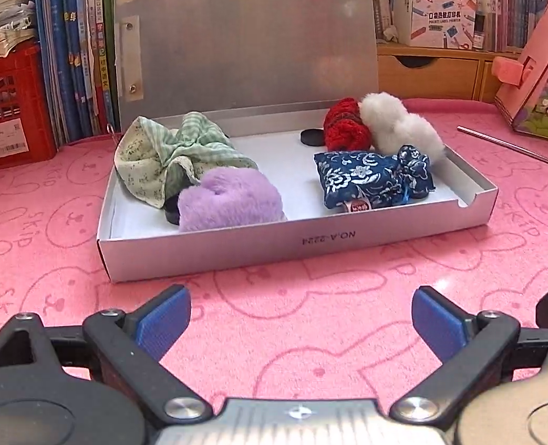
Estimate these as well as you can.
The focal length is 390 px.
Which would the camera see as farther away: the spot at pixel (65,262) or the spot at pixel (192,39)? spot at pixel (192,39)
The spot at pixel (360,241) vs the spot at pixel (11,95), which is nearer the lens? spot at pixel (360,241)
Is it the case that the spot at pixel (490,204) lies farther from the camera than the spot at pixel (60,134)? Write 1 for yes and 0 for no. 0
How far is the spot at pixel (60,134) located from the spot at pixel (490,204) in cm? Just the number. 47.6
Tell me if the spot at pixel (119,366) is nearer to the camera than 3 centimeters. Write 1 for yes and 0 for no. 0
